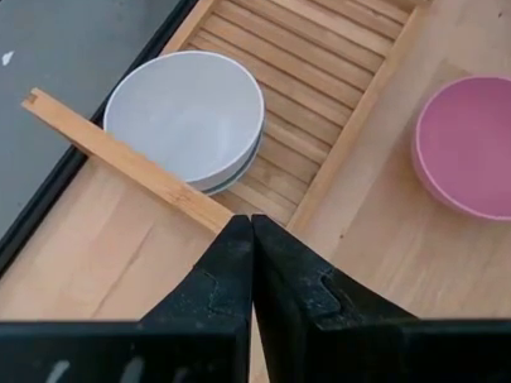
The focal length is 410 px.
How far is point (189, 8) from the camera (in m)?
0.53
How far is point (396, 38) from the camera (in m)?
0.49
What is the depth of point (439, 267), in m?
0.44
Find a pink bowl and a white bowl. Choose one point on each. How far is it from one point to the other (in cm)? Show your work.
Pink bowl: pixel (495, 157), depth ≈ 44.9 cm
White bowl: pixel (183, 113), depth ≈ 43.2 cm
Difference in the image plane ≈ 34.7 cm
Depth difference = 44.9 − 43.2 = 1.7 cm
Distance = √(difference in the image plane² + depth difference²) = √(34.7² + 1.7²) = 34.7 cm
